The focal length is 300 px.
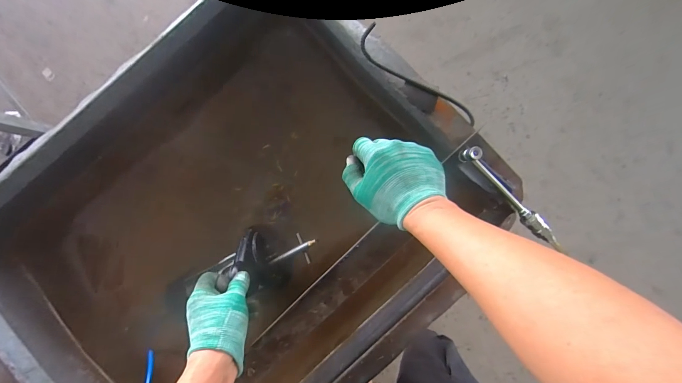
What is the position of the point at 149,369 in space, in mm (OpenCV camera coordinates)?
(-320, 296, 493)

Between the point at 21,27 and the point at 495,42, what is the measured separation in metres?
1.959

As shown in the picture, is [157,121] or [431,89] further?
[157,121]

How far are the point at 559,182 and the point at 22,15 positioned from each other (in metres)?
2.362

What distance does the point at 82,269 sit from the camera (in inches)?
22.58

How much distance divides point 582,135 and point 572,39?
1.371 feet

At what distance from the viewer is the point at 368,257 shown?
42.8cm

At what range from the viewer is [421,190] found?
1.121ft

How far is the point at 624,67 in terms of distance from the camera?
1.142 metres

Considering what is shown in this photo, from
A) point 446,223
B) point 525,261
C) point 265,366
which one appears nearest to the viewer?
point 525,261

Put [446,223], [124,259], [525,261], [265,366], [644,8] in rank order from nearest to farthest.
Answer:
[525,261] < [446,223] < [265,366] < [124,259] < [644,8]

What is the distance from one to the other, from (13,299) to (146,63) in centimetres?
45.6

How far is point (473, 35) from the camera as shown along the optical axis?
115.7cm

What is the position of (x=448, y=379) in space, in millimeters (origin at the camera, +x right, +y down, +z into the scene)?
(199, 347, 545)

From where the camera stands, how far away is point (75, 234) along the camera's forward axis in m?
0.579

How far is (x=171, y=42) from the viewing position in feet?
1.506

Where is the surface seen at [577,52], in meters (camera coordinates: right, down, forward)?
(0.987, -0.578, 1.231)

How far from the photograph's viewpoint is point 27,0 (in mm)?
1283

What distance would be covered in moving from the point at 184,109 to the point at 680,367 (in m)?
0.709

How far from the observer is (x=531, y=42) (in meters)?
1.134

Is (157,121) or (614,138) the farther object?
(614,138)

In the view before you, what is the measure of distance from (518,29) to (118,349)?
1.544m

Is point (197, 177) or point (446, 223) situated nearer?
point (446, 223)
